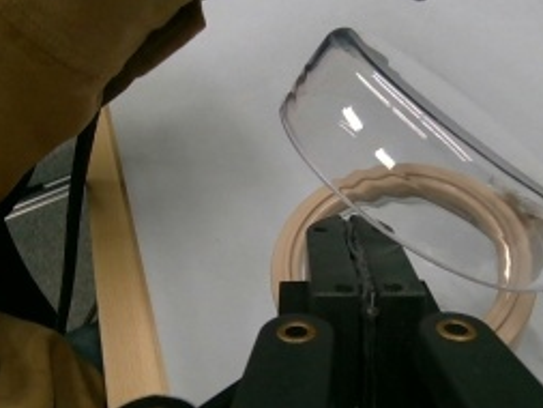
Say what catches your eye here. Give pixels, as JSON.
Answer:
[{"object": "tan seal ring", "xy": [408, 239]}, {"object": "clear lid", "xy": [436, 166]}]

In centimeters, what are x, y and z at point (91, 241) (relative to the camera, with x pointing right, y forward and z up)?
(-11.3, 30.3, -2.4)

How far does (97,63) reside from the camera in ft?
0.756

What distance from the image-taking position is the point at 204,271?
0.267m

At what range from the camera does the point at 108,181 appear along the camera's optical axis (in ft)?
1.091

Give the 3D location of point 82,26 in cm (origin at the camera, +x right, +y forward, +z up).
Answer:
(-8.4, 21.7, 7.9)

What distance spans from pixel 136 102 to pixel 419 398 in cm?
35.9

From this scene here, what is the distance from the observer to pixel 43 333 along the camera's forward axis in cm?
30.0

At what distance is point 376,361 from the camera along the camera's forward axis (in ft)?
0.241

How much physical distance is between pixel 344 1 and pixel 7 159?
0.303m

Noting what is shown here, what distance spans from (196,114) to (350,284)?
0.986 feet

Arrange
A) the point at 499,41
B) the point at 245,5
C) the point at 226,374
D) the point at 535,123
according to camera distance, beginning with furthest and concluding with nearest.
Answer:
the point at 245,5
the point at 499,41
the point at 535,123
the point at 226,374

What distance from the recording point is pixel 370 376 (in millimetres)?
75

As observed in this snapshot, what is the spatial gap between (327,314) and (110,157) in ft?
0.995

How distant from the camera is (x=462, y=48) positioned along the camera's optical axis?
34.3 cm

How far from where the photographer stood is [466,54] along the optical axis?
1.106 ft

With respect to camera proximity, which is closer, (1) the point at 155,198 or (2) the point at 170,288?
(2) the point at 170,288

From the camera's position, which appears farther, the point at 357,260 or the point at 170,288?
the point at 170,288
